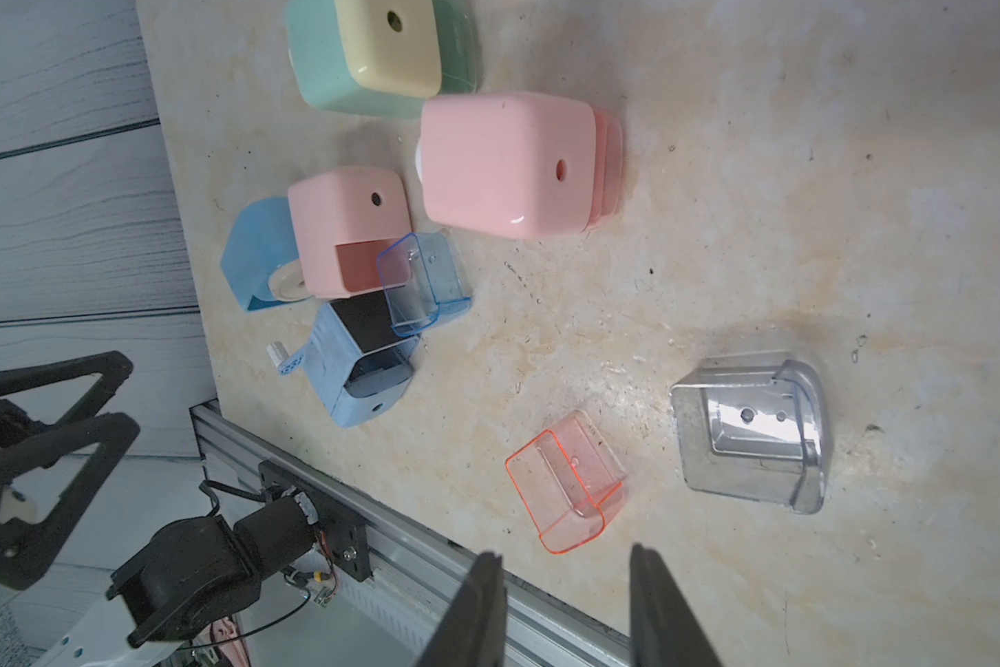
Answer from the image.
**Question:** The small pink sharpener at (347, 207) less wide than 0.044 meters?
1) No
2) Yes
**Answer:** 1)

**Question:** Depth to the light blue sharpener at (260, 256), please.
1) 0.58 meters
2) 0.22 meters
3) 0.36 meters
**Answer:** 3)

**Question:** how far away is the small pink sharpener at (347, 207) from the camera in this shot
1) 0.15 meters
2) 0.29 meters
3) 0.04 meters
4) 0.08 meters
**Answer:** 2)

